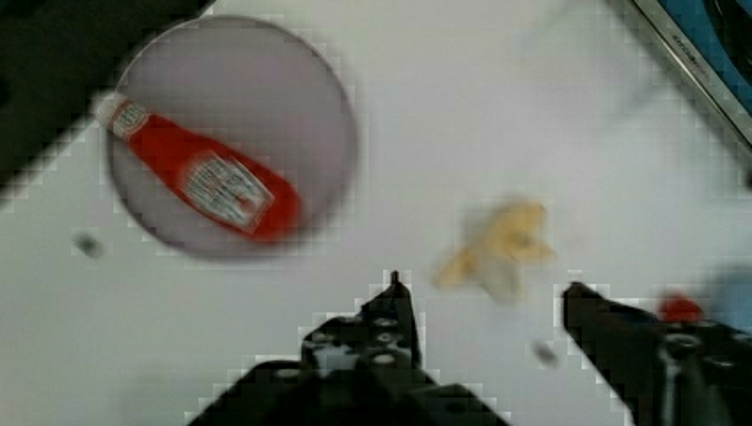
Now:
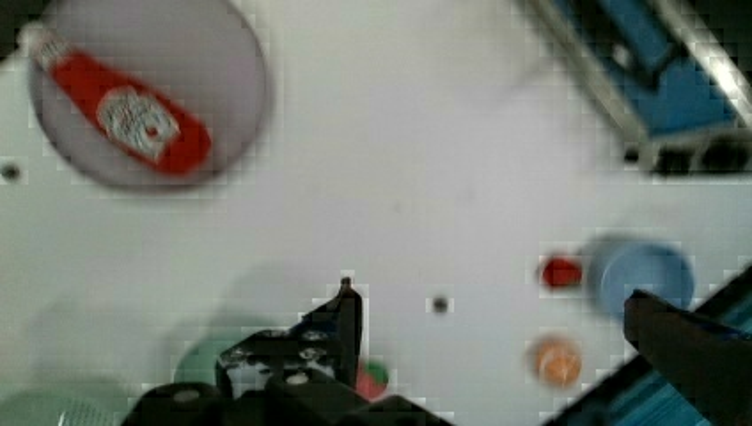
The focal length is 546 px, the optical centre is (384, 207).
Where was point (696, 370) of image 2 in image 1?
on the gripper
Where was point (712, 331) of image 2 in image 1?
on the gripper
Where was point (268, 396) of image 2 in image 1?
on the gripper
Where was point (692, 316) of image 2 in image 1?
on the gripper
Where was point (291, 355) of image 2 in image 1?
on the gripper
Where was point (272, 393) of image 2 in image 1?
on the gripper
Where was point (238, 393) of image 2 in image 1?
on the gripper
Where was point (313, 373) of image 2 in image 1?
on the gripper
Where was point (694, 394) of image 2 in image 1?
on the gripper
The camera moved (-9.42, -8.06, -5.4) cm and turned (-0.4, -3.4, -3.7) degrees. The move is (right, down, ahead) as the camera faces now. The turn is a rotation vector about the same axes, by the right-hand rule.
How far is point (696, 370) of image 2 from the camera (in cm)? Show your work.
Same point in image 1: it moves with the camera, so can't triangulate
Estimated depth ≈ 13.2 cm
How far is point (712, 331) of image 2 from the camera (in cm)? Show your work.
Same point in image 1: it moves with the camera, so can't triangulate
Estimated depth ≈ 13.0 cm
